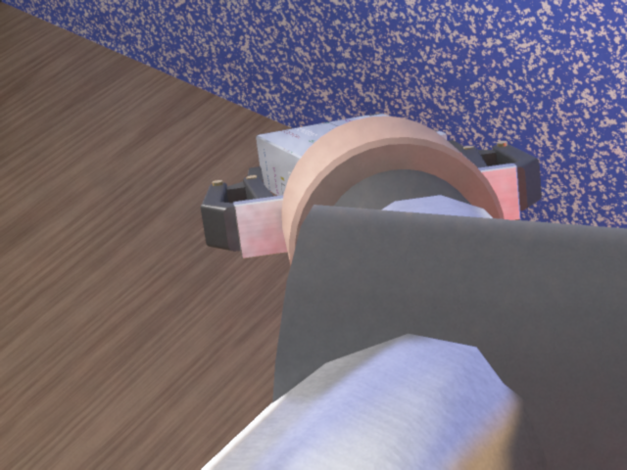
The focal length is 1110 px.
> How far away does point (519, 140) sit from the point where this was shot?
63.9 cm
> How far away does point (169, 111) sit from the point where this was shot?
78.5 cm
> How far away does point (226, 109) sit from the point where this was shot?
78.4 cm
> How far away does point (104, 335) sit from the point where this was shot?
63.0 cm
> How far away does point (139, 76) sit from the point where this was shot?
81.8 cm
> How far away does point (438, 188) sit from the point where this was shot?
35.5 cm
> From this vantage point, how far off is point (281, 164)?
52.6 cm
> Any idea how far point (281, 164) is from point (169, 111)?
27.9 cm
